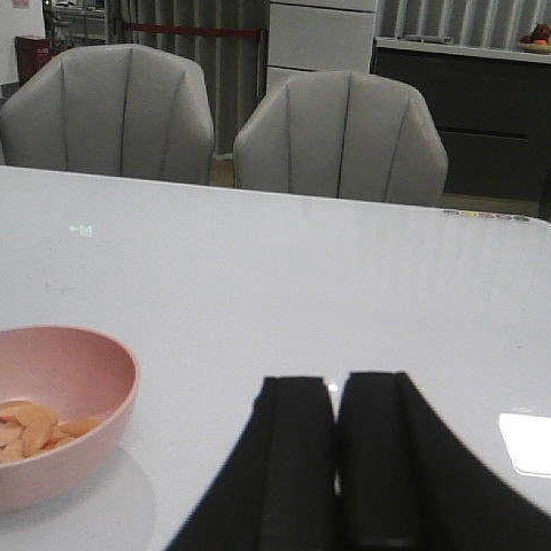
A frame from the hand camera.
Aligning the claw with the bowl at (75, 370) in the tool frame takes 6.7 inches to the left and 5.2 inches down.
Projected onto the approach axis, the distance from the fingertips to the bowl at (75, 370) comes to 9.2 inches.
